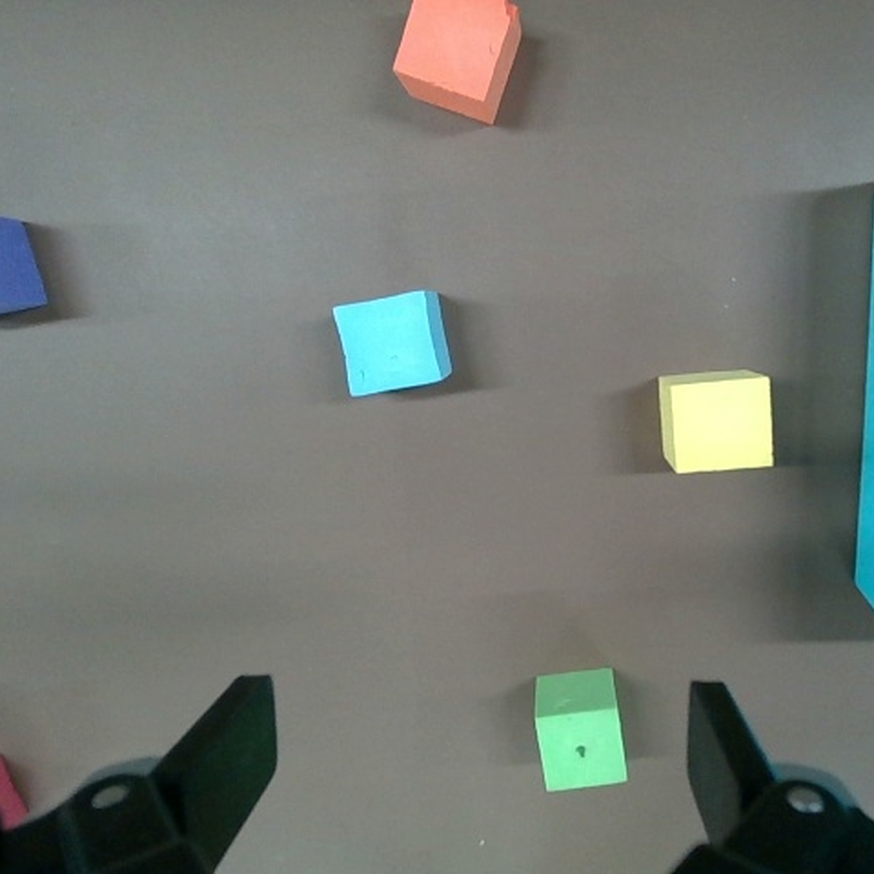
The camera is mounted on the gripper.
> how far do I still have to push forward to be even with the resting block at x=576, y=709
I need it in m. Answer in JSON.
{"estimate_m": 0.332}
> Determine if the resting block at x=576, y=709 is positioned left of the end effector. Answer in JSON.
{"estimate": false}
